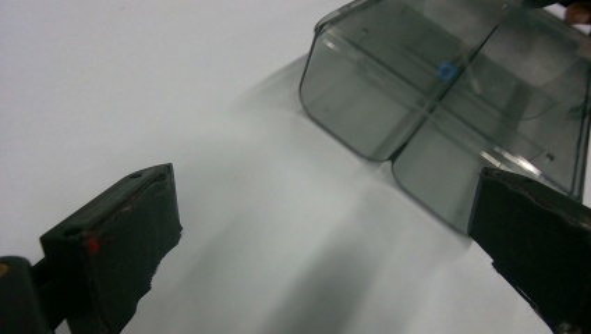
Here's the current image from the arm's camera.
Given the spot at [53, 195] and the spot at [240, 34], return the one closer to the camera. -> the spot at [53, 195]
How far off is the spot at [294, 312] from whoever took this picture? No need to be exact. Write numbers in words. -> eleven centimetres
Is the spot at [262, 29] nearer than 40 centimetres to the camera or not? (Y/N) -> Y
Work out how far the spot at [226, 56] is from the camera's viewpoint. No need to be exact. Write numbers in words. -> eighteen centimetres
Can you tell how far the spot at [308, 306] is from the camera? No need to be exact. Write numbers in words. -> eleven centimetres
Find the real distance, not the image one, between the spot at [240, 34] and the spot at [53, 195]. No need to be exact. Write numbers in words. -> fourteen centimetres
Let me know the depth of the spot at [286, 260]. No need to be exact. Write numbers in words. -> twelve centimetres
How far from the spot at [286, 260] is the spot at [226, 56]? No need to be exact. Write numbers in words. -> twelve centimetres
